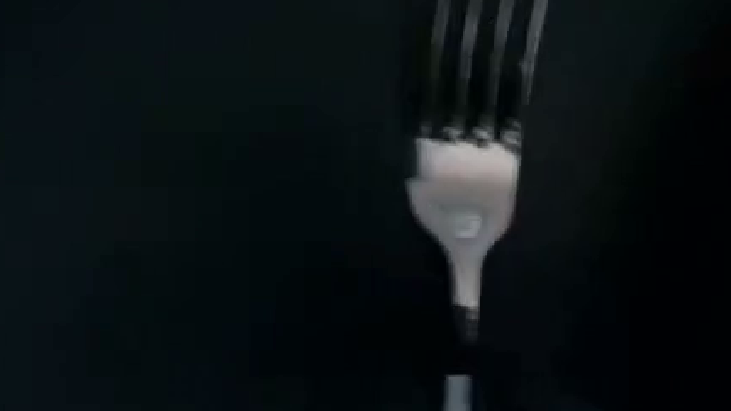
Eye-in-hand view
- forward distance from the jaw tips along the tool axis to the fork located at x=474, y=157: 0.5 inches
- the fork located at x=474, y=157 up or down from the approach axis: up
